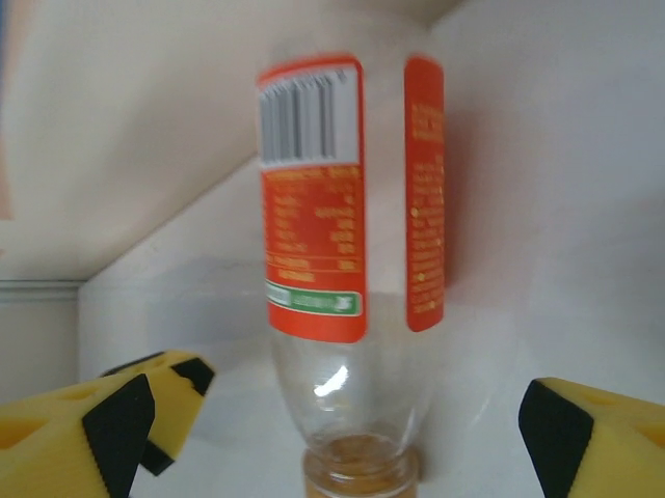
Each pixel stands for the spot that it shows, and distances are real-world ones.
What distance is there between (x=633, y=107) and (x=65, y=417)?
14.4 centimetres

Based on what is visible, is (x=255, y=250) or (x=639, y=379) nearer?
(x=639, y=379)

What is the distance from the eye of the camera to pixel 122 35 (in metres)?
0.154

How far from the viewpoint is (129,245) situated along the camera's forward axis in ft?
1.475

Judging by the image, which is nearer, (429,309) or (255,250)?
(429,309)

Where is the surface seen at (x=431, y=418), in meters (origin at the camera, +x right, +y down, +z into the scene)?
(0.037, 0.062, 0.147)

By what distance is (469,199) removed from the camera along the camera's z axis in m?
0.139

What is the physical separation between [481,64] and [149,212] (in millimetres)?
315

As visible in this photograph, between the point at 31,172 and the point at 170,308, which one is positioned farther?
the point at 170,308

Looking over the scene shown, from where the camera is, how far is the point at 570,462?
76 millimetres

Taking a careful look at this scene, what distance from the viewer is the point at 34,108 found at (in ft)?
0.639

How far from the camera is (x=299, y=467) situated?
20.4cm

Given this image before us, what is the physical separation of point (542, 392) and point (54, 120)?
0.797 ft

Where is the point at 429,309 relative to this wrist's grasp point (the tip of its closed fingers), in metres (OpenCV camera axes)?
(0.029, -0.015, 0.030)

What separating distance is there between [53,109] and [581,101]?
0.734 ft

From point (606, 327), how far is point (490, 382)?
0.039m

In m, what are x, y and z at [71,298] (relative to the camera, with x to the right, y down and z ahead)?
(-0.458, 0.087, 0.714)

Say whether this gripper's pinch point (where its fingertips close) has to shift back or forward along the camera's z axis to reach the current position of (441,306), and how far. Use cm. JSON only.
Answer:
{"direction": "forward", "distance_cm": 3.5}

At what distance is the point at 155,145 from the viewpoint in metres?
0.244

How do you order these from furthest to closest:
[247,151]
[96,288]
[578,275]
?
[96,288]
[247,151]
[578,275]

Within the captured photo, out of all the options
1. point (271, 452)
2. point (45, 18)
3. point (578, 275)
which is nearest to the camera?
point (578, 275)

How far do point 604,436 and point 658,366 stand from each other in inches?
1.86

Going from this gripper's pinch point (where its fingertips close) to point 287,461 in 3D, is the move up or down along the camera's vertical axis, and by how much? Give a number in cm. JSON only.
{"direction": "down", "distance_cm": 7.8}

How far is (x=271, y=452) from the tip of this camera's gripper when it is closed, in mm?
156

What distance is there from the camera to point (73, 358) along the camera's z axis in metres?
0.706

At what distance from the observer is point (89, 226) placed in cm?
39.6

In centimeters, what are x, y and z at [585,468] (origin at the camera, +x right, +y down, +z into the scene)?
(4.5, 3.9, 7.2)
